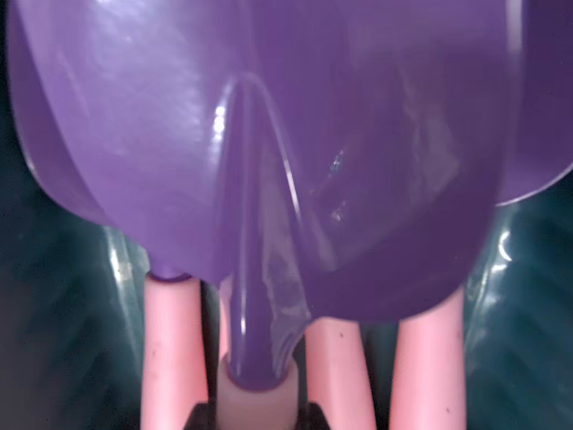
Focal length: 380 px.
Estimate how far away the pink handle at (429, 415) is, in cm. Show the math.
Actual size: about 2.3 cm
Edge pixels: (391, 414), (465, 416)
Size in the image = sqrt((465 - 391)^2 + (416 - 414)^2) = 74 px
Depth = focal length * actual size / size in the image = 380 * 2.3 / 74 = 11.8 cm
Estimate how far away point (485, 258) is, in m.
0.13
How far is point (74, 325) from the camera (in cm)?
12.2
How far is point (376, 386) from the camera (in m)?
0.14
